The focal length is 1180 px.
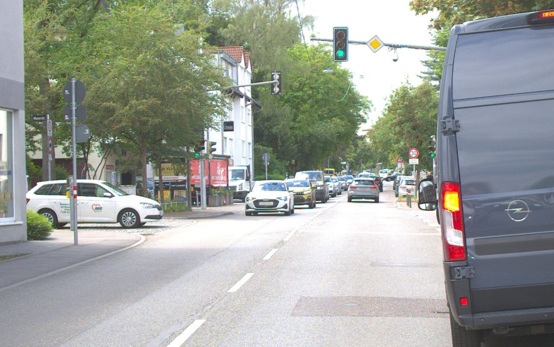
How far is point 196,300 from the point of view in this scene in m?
15.3

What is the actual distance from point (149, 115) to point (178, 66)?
2130 millimetres

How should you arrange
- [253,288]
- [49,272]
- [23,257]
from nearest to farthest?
[253,288], [49,272], [23,257]

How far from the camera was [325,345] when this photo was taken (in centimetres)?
1098

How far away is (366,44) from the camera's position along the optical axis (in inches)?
1423

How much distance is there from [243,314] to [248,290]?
273cm

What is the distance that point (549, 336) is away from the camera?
9619 millimetres

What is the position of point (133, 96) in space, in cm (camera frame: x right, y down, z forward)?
(-543, -289, 4472)

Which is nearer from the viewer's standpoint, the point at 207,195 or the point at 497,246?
the point at 497,246

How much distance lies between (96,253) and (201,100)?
19.9 metres

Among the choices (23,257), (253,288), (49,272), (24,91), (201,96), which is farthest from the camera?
(201,96)

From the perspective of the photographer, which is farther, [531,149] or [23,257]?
[23,257]

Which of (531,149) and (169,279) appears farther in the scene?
(169,279)

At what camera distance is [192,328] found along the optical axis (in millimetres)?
12229

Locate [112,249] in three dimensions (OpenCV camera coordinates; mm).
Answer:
(-3555, 1644, 25571)

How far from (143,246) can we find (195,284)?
9.43m

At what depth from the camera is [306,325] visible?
1263 centimetres

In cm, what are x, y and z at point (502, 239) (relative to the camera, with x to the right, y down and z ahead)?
(169, 49, 886)

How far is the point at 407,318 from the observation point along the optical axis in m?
13.2

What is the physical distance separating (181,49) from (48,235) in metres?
17.3

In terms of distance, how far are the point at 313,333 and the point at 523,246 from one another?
3.63 metres

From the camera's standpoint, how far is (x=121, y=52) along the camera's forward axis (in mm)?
44773

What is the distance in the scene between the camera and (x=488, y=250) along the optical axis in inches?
347
